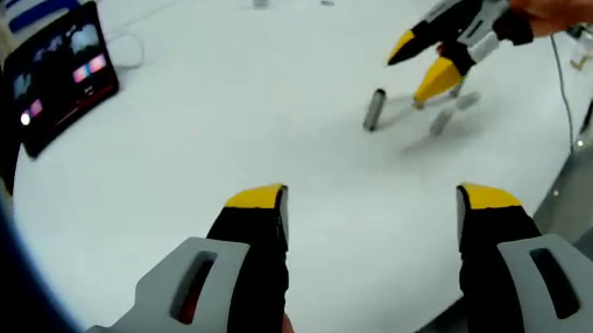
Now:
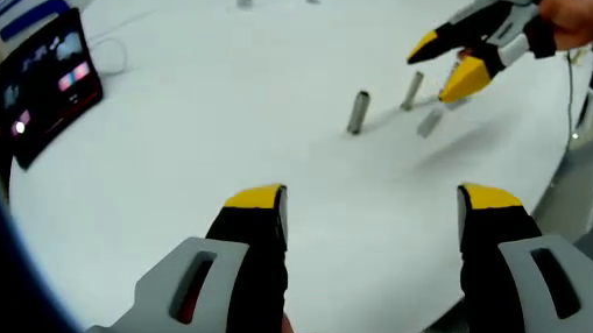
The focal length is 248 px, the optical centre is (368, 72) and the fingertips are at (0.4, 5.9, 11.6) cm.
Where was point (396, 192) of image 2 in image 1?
[399, 190]
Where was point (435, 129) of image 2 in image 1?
[446, 127]
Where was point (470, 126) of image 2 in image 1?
[478, 125]
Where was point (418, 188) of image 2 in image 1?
[423, 186]
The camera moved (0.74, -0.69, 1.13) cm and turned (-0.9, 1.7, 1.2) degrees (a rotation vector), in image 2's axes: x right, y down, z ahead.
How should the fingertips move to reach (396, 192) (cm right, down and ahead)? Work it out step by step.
In image 1: (399, 190)
Lens distortion: too large to triangulate
Depth ≈ 22.5 cm
Right of the camera ≈ 2.8 cm
Down from the camera ≈ 12.0 cm
From the fingertips = (right, down, depth) − fingertips = (2.8, 12.0, 22.5) − (0.4, 5.9, 11.6) = (2.4, 6.1, 10.9) cm
Between the fingers? no
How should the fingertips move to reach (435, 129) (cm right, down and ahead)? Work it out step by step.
In image 1: (446, 127)
Lens distortion: small
Corrected for the turn = (446, 127) rotated by (0.9, -1.7, -1.2) degrees = (439, 121)
Parallax in y = 121 − 129 = -8 px, too small to triangulate
Depth ≈ 31.2 cm
Right of the camera ≈ 8.8 cm
Down from the camera ≈ 7.5 cm
From the fingertips = (right, down, depth) − fingertips = (8.8, 7.5, 31.2) − (0.4, 5.9, 11.6) = (8.4, 1.6, 19.6) cm
Between the fingers? no
